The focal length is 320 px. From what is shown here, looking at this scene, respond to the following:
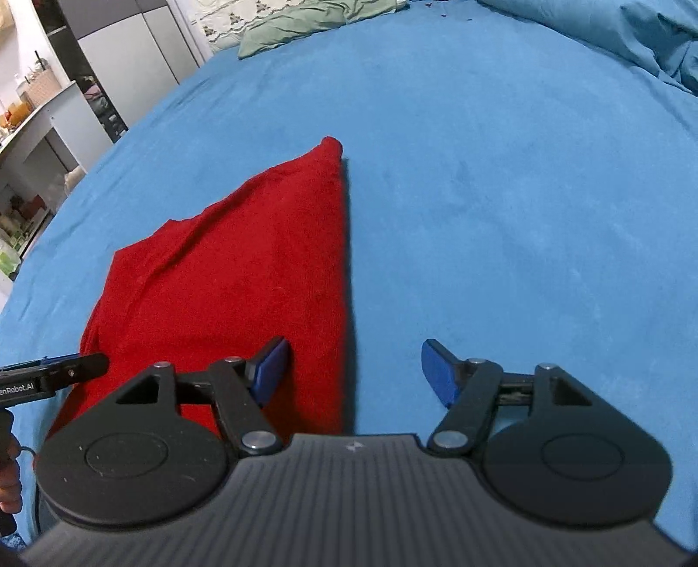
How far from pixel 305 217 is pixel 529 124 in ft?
0.760

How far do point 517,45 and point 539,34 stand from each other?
11.7cm

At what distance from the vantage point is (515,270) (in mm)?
168

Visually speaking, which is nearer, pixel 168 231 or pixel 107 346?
pixel 107 346

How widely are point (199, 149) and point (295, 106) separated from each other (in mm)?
162

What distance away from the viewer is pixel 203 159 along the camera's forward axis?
40.0 cm

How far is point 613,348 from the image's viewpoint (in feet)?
0.394

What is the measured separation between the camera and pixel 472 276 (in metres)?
0.174

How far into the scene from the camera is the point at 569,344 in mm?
131

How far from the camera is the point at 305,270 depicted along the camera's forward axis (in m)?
0.177

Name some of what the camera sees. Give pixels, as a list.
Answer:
- cabinet (52, 109)

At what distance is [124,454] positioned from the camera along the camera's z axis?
0.045 meters

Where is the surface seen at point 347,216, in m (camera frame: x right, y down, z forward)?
(-0.003, -0.046, 0.235)

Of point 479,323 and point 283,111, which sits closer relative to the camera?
point 479,323

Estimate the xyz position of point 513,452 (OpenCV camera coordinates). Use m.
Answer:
(0.032, 0.034, 0.052)

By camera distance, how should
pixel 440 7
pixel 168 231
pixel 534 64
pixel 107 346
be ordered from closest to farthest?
pixel 107 346 < pixel 168 231 < pixel 534 64 < pixel 440 7

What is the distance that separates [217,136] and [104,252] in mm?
247

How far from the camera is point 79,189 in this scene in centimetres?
56.7
